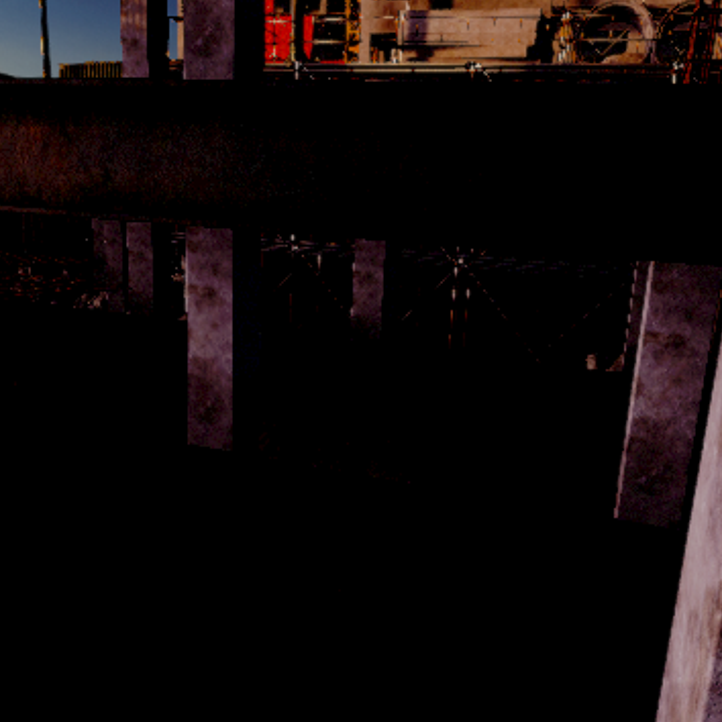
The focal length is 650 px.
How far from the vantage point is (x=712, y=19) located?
5777 millimetres

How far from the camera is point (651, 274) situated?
5.87 metres

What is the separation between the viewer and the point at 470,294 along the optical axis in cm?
1587

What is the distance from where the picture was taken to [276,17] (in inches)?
2561

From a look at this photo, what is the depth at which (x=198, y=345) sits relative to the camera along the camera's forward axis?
7.82m

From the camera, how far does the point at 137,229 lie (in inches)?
548

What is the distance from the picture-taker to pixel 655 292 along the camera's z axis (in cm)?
585

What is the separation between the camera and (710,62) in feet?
17.8

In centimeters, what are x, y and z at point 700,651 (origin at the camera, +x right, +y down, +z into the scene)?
(86, 73, 154)

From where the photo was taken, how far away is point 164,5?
1343 centimetres
